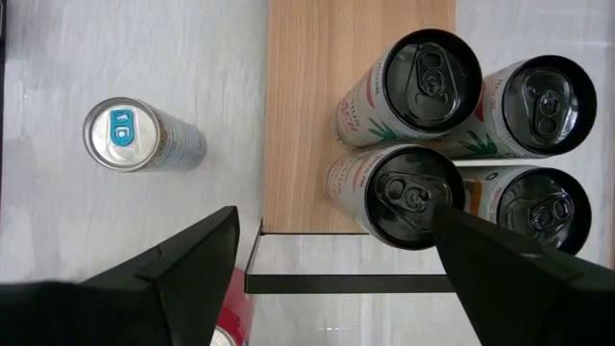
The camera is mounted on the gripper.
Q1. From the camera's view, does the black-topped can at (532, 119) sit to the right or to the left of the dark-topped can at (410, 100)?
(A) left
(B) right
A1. B

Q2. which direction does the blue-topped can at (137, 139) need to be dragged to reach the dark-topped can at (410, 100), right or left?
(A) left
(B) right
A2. B

